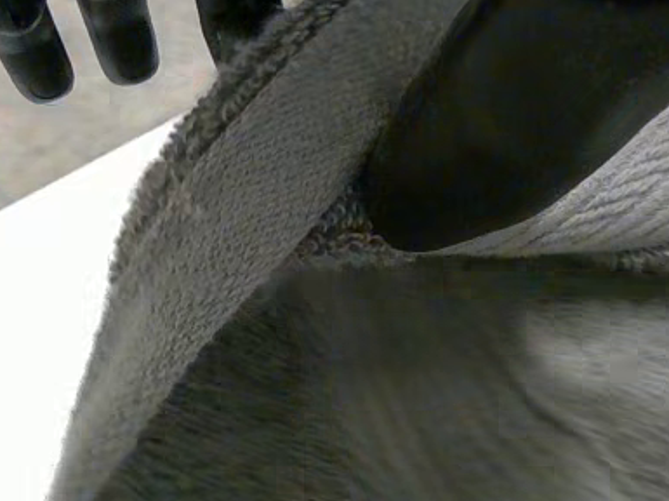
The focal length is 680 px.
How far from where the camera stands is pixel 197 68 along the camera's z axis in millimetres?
636

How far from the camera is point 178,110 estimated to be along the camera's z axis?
0.639 meters

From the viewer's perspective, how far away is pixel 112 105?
61.8 centimetres

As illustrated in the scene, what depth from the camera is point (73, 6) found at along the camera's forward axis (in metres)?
0.578
